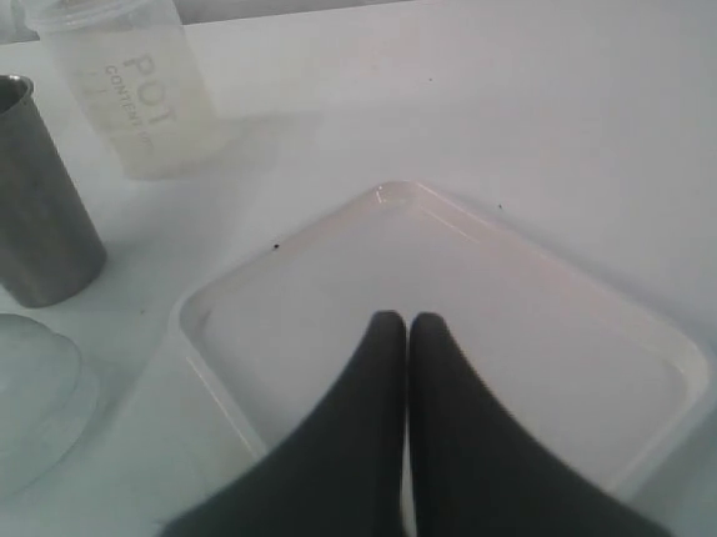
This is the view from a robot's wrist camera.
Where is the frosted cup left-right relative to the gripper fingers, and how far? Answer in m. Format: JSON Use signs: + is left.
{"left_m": 0.193}
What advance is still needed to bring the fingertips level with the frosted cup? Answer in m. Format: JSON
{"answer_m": 0.338}
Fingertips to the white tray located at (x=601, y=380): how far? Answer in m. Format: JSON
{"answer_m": 0.194}
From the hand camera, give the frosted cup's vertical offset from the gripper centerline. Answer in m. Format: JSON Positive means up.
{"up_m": 0.045}
